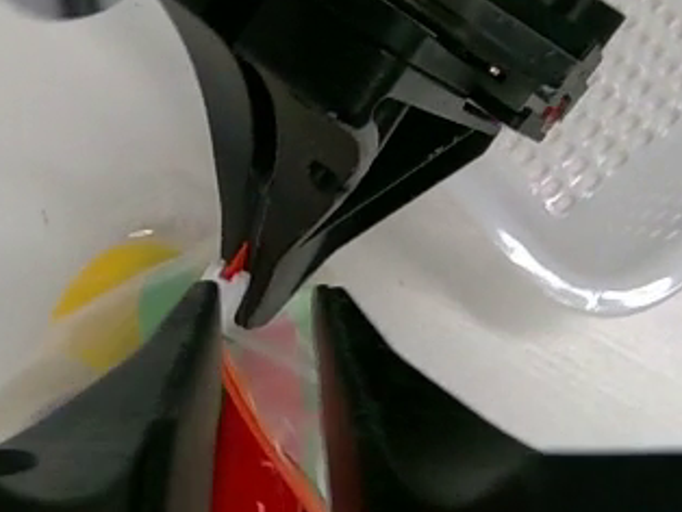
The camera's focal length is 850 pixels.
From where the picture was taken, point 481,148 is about twenty centimetres away.
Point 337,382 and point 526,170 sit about thirty-two centimetres from each other.
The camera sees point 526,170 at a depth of forty-one centimetres.
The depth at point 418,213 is forty-one centimetres.
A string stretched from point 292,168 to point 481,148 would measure six centimetres.
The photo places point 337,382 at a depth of eleven centimetres.
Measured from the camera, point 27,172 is forty-three centimetres away.
